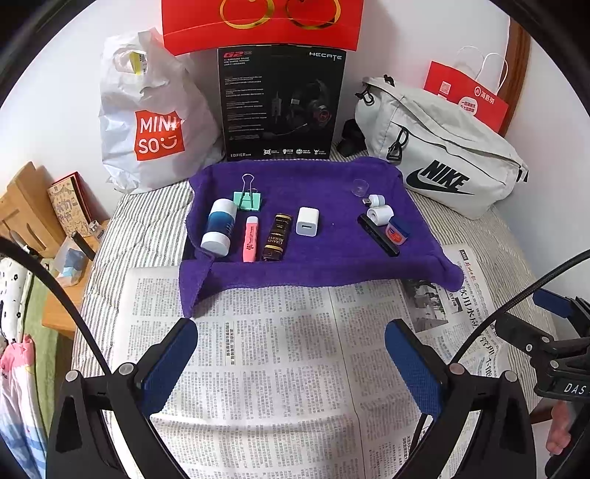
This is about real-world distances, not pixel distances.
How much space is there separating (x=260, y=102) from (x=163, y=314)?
355 mm

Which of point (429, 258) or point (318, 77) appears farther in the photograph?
point (318, 77)

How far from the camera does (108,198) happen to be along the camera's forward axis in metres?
0.51

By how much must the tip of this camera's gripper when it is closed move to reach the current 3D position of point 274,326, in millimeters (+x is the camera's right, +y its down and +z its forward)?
(-18, 42, 105)

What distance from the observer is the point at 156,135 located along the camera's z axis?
0.26 metres

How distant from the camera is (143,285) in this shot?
0.25 meters

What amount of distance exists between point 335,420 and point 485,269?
35.2 centimetres

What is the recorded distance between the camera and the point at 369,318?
0.24 metres

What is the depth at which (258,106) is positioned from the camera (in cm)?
32.5

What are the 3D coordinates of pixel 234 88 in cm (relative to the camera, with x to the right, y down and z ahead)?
(-9.3, -27.5, 28.9)

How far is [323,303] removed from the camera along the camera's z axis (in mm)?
254

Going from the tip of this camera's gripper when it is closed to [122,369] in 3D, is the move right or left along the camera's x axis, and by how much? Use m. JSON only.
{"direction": "left", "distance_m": 0.063}

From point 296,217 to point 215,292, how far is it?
0.504ft

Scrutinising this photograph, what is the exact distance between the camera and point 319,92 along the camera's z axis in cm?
31.3

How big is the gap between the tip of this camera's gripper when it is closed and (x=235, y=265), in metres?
0.12

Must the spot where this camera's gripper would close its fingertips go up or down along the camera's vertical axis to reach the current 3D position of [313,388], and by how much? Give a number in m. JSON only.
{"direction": "down", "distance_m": 0.096}

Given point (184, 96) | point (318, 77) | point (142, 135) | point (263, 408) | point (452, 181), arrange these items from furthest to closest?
point (452, 181) → point (318, 77) → point (142, 135) → point (184, 96) → point (263, 408)

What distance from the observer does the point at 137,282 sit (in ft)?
0.81

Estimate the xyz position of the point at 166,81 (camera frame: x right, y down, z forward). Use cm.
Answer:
(-16.5, -22.9, 19.6)

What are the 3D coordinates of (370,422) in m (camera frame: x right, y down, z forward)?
(0.079, 0.166, 0.171)

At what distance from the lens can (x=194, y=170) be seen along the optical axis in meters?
0.37

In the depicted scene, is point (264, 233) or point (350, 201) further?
point (350, 201)

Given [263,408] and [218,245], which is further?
[218,245]

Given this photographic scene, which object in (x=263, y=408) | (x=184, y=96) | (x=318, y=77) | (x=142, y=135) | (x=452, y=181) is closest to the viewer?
(x=263, y=408)

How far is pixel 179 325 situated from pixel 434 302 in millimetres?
297

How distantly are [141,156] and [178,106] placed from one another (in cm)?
10.7

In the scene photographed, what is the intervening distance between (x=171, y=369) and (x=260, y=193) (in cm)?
27.9
